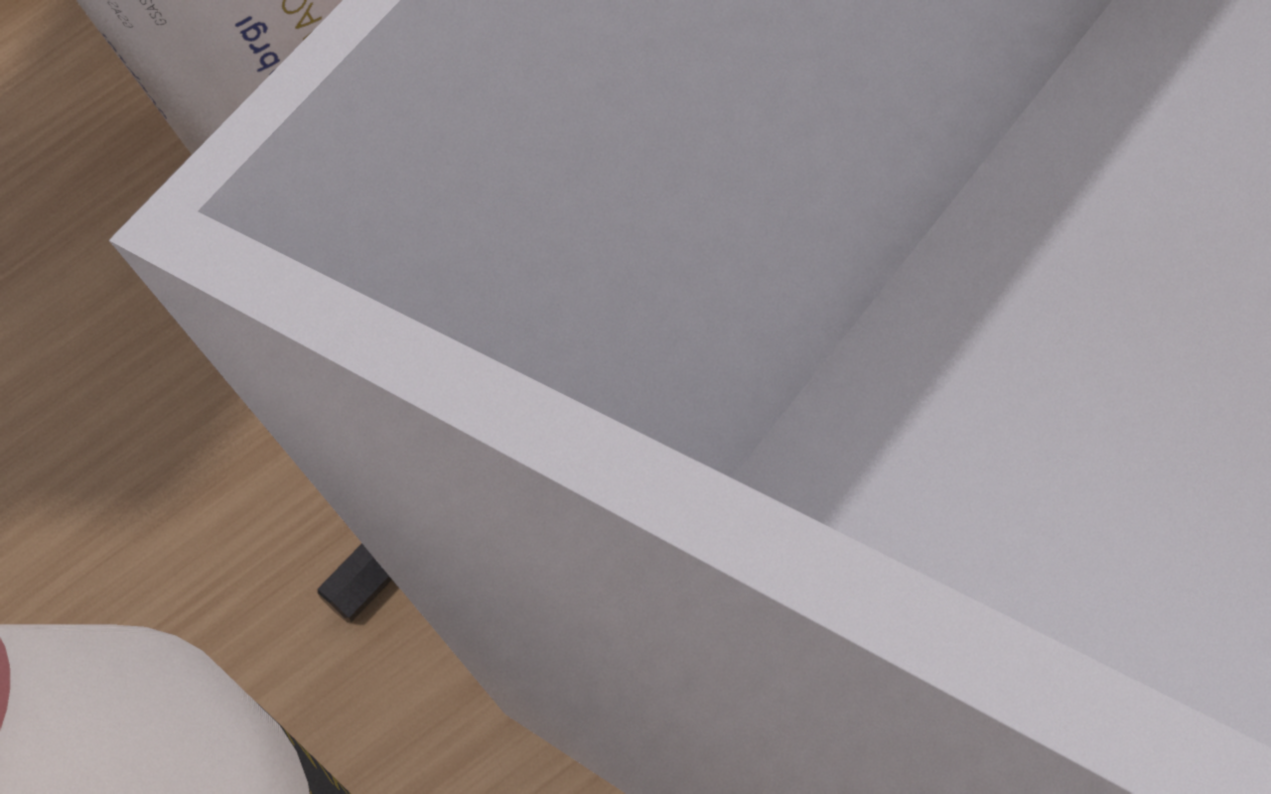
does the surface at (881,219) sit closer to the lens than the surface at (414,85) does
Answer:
No
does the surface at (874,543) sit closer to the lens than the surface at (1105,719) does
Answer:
No
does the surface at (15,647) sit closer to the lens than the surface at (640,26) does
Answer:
Yes
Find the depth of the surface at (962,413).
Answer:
Approx. 317 mm
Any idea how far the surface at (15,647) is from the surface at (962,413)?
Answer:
Approx. 166 mm
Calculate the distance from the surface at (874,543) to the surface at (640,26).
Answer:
Approx. 92 mm
